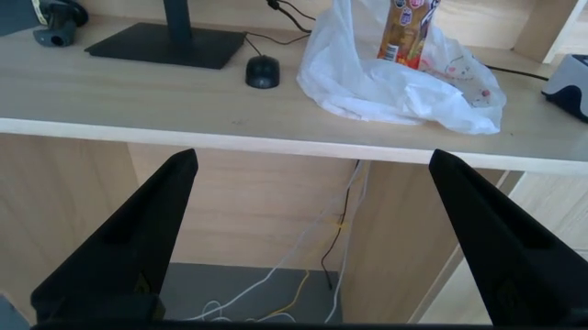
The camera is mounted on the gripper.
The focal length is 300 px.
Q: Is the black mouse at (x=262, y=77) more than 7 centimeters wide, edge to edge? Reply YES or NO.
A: NO
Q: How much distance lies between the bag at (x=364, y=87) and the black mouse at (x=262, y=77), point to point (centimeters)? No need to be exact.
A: They're about 15 centimeters apart.
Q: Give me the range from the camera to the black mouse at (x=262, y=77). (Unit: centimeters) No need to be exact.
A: Somewhere near 42 centimeters.
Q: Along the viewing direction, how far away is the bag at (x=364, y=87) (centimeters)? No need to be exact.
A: It's about 36 centimeters away.
